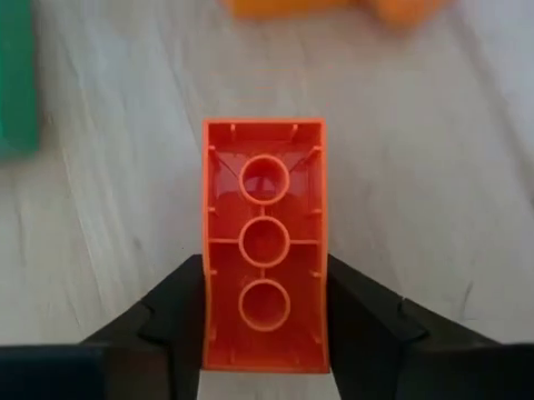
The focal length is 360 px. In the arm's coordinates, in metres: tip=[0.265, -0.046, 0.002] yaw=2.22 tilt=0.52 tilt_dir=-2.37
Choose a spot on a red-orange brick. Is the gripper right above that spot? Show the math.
Red-orange brick: pixel (265, 240)
Where the gripper would land: (255, 266)
Gap right in the picture: about 0.003 m
Gap up in the picture: about 0.007 m
Picture right, in the arm's axes = (cos(yaw), sin(yaw)) = (cos(2.22), sin(2.22)) = (-0.605, 0.797)
Picture up, in the arm's axes = (-sin(yaw), cos(yaw)) = (-0.797, -0.605)
Move = gap right * picture right + gap up * picture up = 0.003 * (-0.605, 0.797) + 0.007 * (-0.797, -0.605) = (-0.007, -0.002) m
Goal = tip + move = (0.265, -0.046) + (-0.007, -0.002) = (0.258, -0.048) m
Distance to move = sqrt((-0.007)^2 + (-0.002)^2) = 0.007 m
Lined up (within 0.02 m)? 0.007 < 0.02, so yes
